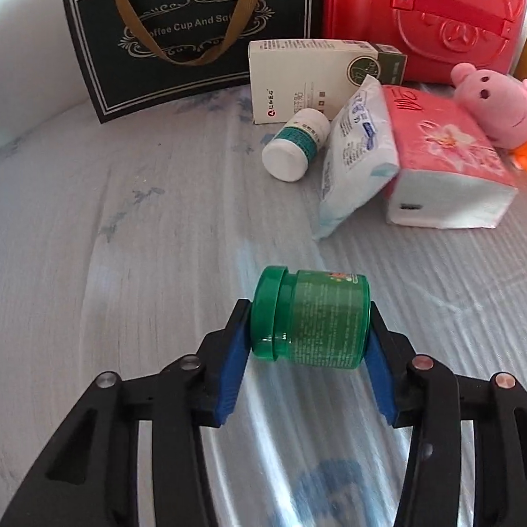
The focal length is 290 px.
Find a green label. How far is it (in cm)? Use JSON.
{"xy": [289, 133], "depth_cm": 19.4}
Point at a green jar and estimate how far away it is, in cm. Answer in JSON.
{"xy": [310, 318], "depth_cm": 9.9}
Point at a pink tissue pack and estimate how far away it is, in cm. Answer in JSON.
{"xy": [453, 180], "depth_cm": 15.4}
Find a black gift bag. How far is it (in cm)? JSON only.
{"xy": [164, 27], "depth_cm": 21.2}
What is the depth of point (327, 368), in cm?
13.5
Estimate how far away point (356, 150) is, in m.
0.16
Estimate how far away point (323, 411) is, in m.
0.12
